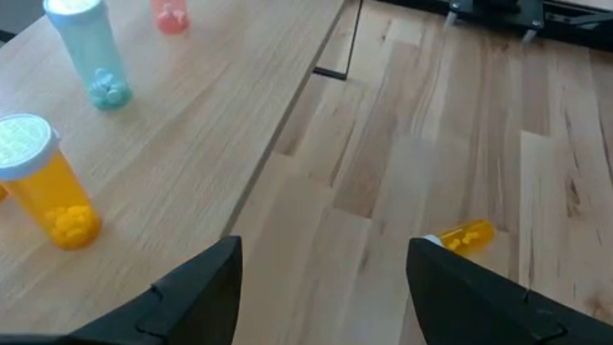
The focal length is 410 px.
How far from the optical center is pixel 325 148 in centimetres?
42.9

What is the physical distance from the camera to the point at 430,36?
57.1 centimetres

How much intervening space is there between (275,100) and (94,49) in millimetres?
103

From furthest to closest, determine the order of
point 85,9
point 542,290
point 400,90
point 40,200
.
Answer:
point 400,90 → point 542,290 → point 85,9 → point 40,200

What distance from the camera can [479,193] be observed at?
0.405 meters

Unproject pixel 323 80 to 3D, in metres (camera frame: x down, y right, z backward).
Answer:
(-0.112, 0.020, -0.499)

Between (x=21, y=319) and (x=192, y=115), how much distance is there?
0.435 ft

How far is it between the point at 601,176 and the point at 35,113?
1.668ft

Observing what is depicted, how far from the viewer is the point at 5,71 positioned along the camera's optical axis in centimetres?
25.3

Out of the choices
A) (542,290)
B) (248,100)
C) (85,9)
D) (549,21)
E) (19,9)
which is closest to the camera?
(85,9)

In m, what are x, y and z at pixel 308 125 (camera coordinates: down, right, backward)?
(-0.051, 0.002, -0.449)

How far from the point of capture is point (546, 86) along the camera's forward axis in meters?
0.518

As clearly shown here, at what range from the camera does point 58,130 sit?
0.738 ft

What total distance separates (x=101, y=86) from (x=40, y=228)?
87 millimetres

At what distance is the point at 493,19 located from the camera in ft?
1.879

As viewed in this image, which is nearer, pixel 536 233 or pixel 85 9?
pixel 85 9

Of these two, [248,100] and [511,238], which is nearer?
[248,100]

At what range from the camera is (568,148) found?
453 mm

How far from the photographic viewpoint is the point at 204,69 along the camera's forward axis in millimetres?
266

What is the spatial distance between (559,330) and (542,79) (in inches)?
21.76

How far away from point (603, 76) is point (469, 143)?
246 millimetres

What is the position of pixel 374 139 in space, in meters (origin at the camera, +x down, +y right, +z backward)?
(-0.035, 0.073, -0.442)

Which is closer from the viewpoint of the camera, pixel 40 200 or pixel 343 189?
pixel 40 200
